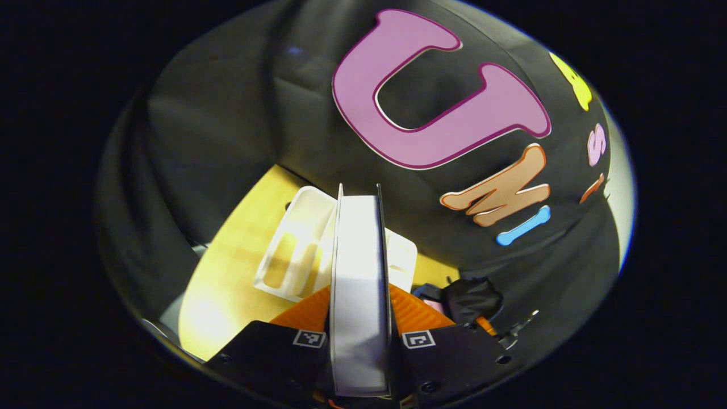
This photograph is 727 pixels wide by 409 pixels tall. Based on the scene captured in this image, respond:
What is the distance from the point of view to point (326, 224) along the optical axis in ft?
1.428

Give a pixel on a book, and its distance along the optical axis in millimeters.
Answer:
(359,243), 127 millimeters

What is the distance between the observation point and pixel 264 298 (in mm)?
309

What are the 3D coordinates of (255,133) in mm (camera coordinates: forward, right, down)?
(346, -258, -199)

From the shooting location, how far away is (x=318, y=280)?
41.8cm

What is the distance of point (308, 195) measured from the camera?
356 mm

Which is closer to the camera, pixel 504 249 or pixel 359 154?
pixel 359 154

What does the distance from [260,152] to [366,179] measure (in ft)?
1.007

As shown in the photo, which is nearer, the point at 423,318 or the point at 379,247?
the point at 423,318

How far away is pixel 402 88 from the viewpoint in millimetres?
225

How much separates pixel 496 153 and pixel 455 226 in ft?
1.047

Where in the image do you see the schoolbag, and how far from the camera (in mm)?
(472, 299), 441 mm

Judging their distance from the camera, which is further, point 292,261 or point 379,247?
point 292,261

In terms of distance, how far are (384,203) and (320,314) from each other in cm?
41.5

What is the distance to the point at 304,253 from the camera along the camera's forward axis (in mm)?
434

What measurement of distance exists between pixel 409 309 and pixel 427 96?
314mm

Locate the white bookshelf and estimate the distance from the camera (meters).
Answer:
(293, 250), 0.420 meters

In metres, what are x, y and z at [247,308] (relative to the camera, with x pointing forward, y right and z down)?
(0.269, -0.247, 0.249)

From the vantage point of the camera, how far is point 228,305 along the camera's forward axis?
242mm

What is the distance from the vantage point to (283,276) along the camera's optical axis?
1.202 ft
